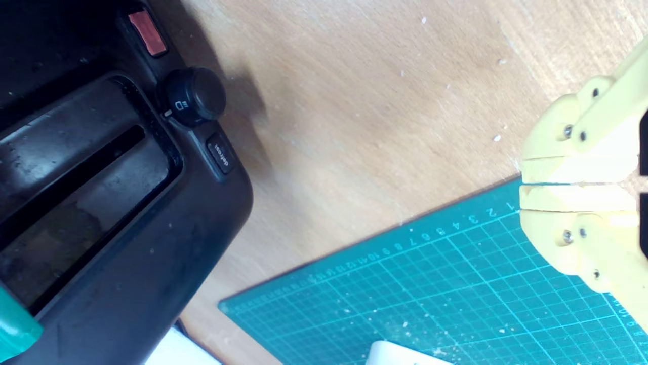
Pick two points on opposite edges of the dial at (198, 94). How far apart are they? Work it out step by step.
True size ≈ 3.7 cm
Edges: (166, 103), (222, 88)
Size in pixels = √((222 - 166)² + (103 - 88)²) = 58 px
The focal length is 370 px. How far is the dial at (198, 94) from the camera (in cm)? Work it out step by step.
Depth = focal length · true size / size in pixels = 370 · 3.7 / 58 = 23.6 cm
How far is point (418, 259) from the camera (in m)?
0.338
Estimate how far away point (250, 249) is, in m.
0.421
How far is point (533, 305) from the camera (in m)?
0.322
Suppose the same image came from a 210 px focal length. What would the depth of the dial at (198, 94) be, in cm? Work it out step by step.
Depth = focal length · true size / size in pixels = 210 · 3.7 / 58 = 13.4 cm
